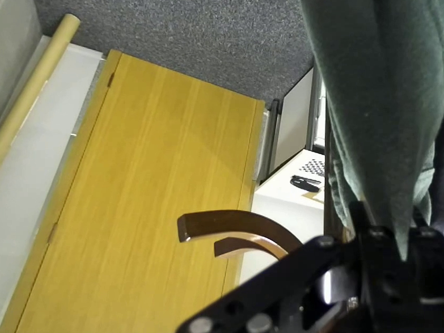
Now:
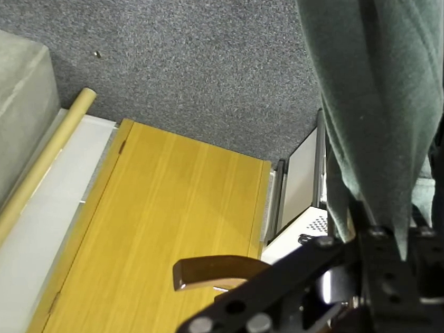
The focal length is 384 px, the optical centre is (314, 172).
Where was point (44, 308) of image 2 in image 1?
[42, 238]
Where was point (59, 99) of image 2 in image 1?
[40, 25]
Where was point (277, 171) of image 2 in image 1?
[271, 111]
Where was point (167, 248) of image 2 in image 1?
[160, 184]
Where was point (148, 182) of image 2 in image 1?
[139, 117]
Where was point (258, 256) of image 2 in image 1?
[251, 195]
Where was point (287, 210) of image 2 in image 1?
[280, 151]
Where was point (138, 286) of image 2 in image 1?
[133, 220]
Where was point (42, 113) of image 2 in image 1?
[23, 41]
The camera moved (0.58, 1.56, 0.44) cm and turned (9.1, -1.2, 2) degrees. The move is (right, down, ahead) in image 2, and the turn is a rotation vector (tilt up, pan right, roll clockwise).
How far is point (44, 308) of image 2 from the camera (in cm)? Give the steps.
Match in image 1: (42, 238)
Lens distortion: small
Corrected for the turn = (42, 238) rotated by (-9.1, 1.2, -2) degrees = (46, 311)
Disparity in y = 311 − 308 = 3 px, too small to triangulate
Depth ≈ 171.7 cm
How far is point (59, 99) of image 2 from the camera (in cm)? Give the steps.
Match in image 1: (40, 25)
Lens distortion: small
Corrected for the turn = (40, 25) rotated by (-9.1, 1.2, -2) degrees = (60, 102)
Disparity in y = 102 − 99 = 3 px, too small to triangulate
Depth ≈ 231.3 cm
